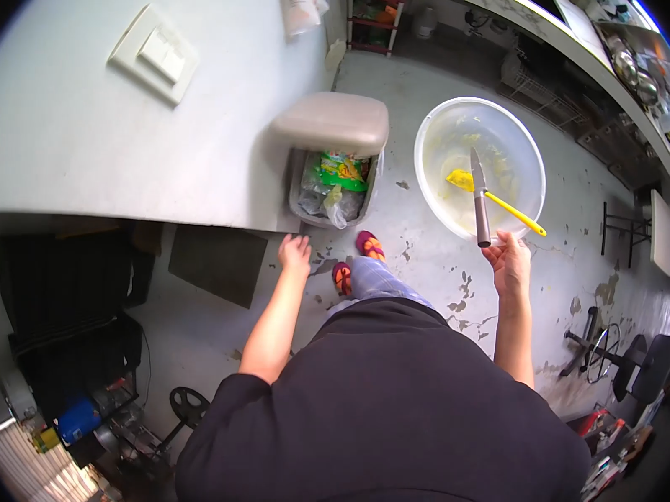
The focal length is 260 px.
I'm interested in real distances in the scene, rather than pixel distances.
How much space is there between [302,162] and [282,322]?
20.30 inches

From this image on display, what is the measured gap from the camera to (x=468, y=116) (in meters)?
0.372

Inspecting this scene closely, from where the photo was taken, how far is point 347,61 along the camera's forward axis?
132.7cm

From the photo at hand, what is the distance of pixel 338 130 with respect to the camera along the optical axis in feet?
1.456

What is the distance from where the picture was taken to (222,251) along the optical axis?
4.565 feet

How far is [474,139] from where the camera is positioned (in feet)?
1.372

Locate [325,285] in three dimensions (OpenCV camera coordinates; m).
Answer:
(-0.050, 0.185, 1.361)

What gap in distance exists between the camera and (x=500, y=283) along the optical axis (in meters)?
0.334

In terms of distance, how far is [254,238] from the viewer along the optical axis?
1331 millimetres

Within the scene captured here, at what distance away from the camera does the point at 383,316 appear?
1.116 feet

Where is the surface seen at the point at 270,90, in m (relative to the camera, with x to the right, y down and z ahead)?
(-0.143, -0.357, 0.479)

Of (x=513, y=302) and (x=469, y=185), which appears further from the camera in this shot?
(x=469, y=185)

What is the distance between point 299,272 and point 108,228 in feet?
5.099

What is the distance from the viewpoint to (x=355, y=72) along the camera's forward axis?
128.9 cm

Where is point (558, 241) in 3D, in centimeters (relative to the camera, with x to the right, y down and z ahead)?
(160.2, -7.5, 132.2)

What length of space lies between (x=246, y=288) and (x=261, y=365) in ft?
3.723

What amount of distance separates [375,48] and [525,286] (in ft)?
5.397

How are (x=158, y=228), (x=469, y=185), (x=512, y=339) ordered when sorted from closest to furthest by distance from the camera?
(x=512, y=339)
(x=469, y=185)
(x=158, y=228)

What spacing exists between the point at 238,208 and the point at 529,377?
2.031 feet

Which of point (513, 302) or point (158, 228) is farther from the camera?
point (158, 228)

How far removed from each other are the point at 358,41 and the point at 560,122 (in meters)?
1.596

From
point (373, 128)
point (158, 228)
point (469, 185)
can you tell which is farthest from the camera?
point (158, 228)
